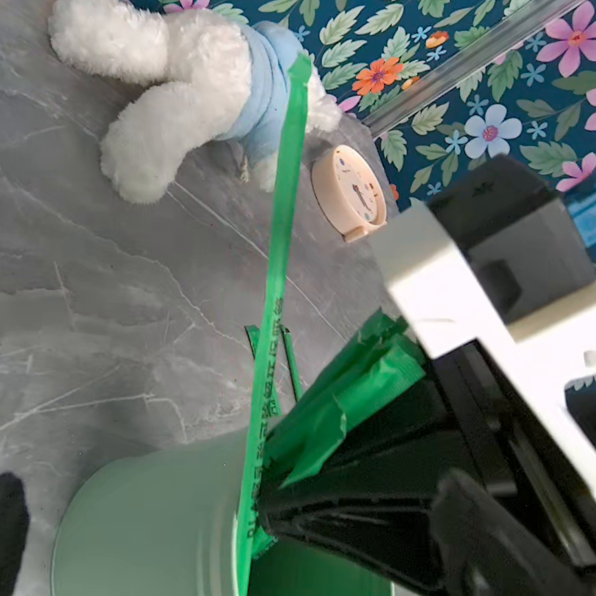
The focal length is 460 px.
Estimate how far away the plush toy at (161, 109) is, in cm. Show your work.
Real span: about 16.9 cm
Endpoints: (144, 203), (180, 11)
Apparent span = sqrt((180 - 144)^2 + (203 - 11)^2) = 195 px
Depth = focal length * real span / apparent span = 460 * 16.9 / 195 = 39.9 cm
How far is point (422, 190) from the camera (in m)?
0.868
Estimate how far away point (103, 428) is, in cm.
31.0
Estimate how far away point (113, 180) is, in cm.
38.6
